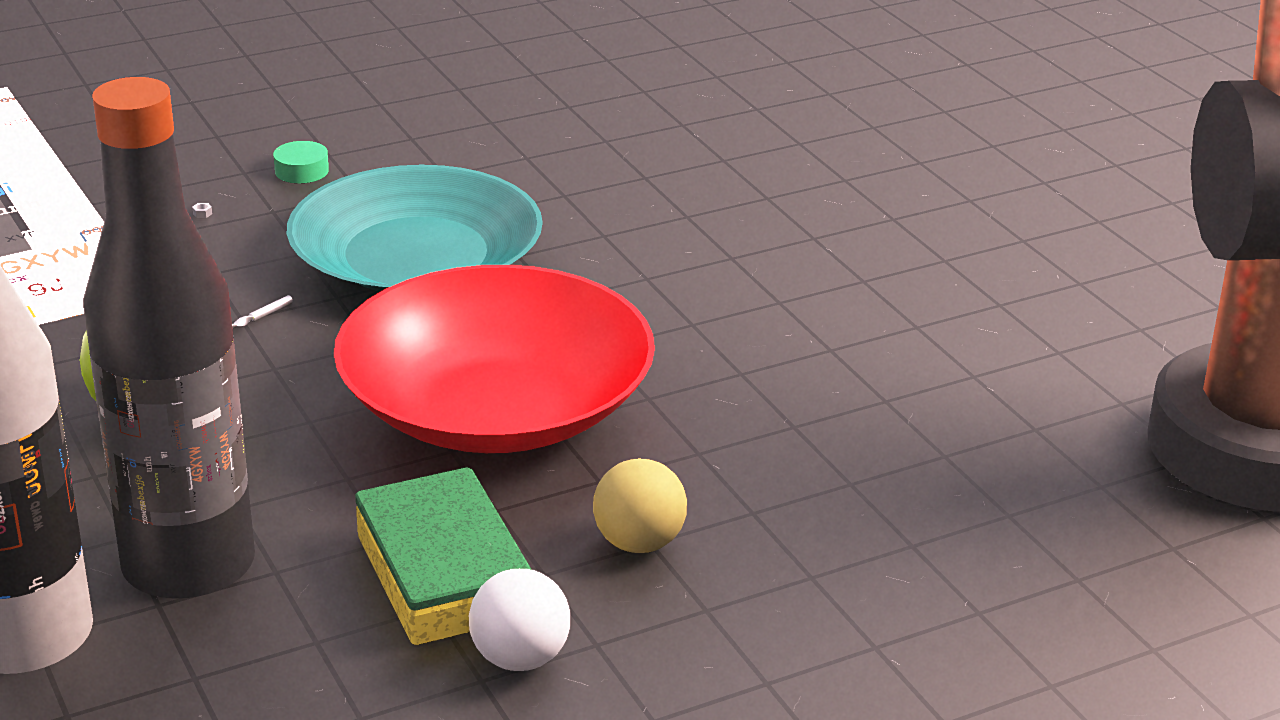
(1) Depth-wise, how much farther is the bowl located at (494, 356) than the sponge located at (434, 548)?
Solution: 0.173 m
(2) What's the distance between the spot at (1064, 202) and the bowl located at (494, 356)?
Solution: 0.377 m
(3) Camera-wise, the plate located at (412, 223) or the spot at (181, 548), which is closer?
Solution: The spot at (181, 548)
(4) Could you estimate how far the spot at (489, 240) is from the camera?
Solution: 1.212 m
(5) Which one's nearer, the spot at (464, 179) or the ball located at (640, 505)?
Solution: The ball located at (640, 505)
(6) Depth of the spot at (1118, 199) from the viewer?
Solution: 1.277 m
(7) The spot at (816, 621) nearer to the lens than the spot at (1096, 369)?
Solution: Yep
